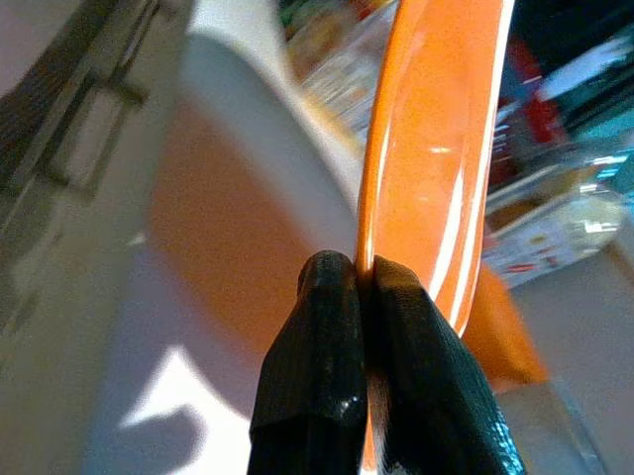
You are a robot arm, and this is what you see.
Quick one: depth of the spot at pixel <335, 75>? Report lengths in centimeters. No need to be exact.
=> 37 cm
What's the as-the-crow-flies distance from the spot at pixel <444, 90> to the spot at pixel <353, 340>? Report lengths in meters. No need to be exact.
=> 0.13 m
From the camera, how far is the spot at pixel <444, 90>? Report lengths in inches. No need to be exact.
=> 6 in
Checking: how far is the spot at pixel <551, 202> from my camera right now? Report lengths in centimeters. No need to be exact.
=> 47 cm
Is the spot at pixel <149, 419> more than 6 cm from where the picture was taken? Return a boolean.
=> True
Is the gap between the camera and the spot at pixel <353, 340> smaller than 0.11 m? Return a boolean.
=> True
